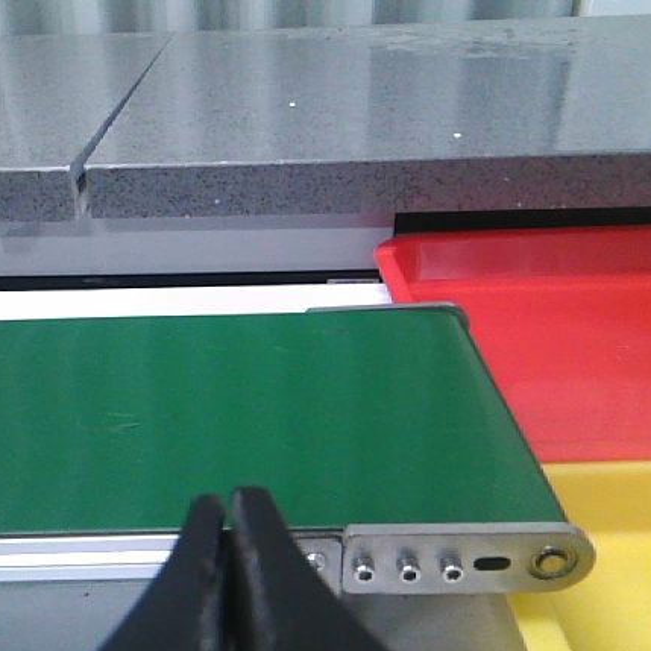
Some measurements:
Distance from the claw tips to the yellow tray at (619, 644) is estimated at 23.8 centimetres.
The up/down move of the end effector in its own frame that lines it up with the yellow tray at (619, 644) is 13.5 centimetres down.
